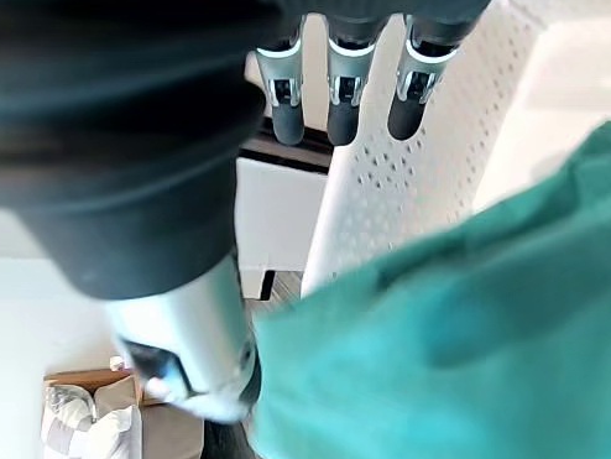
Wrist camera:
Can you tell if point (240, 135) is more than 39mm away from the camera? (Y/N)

Y

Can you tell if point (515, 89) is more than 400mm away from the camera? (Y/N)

N

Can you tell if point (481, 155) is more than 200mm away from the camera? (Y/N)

Y

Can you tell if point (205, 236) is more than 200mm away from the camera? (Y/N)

N

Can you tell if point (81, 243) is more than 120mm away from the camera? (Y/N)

N

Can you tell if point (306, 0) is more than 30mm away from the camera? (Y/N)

Y

